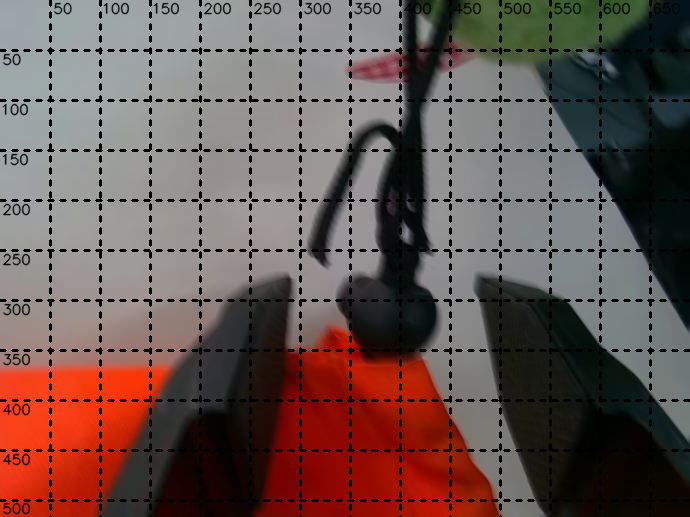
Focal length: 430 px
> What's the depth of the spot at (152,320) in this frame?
approx. 9.8 cm
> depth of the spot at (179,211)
approx. 11.5 cm
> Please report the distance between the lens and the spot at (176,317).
approx. 10.0 cm
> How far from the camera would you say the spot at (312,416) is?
approx. 9.3 cm
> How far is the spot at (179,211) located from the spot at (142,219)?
approx. 0.9 cm
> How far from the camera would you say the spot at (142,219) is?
approx. 11.1 cm
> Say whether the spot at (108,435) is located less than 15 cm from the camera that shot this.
yes
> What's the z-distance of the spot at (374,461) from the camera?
approx. 9.1 cm
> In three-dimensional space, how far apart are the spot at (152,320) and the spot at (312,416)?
approx. 4.3 cm
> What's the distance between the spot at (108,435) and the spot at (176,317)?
approx. 3.2 cm
